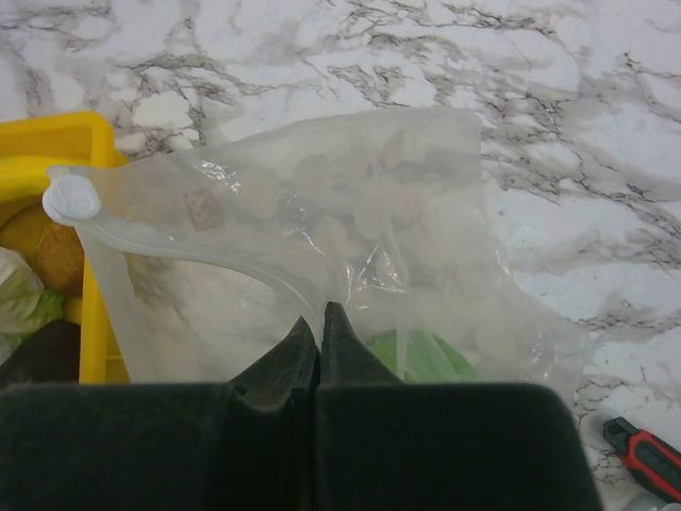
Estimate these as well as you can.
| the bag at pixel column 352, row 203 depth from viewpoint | 343 mm |
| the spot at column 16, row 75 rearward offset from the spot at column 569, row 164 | 65 mm |
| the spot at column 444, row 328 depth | 322 mm |
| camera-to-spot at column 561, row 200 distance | 335 mm |
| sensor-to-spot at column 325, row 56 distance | 380 mm |
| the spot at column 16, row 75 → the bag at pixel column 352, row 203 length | 360 mm |
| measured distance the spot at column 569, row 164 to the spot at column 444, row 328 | 171 mm |
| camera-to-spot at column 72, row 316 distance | 342 mm |
